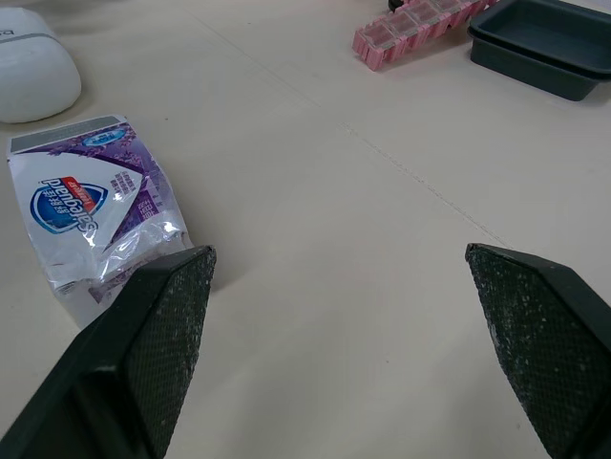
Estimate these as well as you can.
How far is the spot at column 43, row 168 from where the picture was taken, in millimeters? Approx. 175 millimetres.
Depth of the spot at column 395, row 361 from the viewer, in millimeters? Approx. 149 millimetres.
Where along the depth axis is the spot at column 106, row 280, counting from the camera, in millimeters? Approx. 141 millimetres.
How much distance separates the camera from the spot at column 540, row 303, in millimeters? Approx. 71 millimetres.
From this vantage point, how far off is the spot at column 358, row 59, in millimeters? Approx. 328 millimetres.
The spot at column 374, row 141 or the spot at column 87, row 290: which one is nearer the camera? The spot at column 87, row 290.
